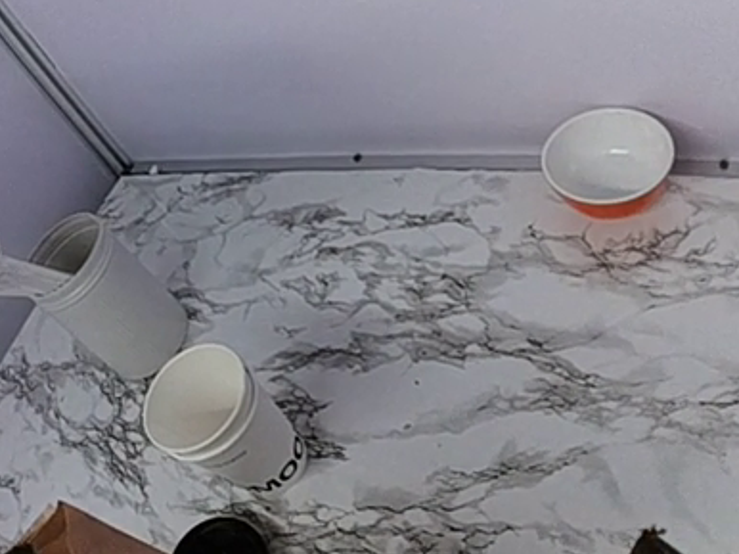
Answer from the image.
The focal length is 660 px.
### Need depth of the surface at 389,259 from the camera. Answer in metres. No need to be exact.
0.64 metres.

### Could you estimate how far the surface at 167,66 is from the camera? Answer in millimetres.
765 millimetres.

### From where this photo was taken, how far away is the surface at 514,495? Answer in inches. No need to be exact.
18 inches.

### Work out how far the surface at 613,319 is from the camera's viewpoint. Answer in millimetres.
507 millimetres.

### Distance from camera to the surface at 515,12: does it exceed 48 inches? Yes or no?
No.

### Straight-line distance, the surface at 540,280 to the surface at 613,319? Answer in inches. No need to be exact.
3 inches.

